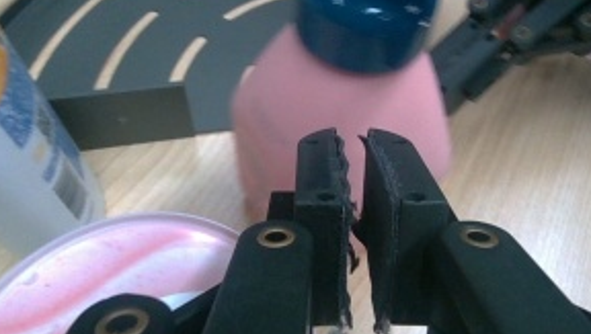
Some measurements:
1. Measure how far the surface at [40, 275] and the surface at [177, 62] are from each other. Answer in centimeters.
16.7
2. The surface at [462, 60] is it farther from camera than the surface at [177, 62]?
no
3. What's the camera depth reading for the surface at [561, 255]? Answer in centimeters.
21.1
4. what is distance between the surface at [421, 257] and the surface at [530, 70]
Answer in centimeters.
24.8
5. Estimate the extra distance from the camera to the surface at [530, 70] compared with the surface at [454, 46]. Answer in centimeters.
9.8
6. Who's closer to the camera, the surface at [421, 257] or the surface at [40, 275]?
surface at [421, 257]
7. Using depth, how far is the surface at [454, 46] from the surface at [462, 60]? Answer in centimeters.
0.8
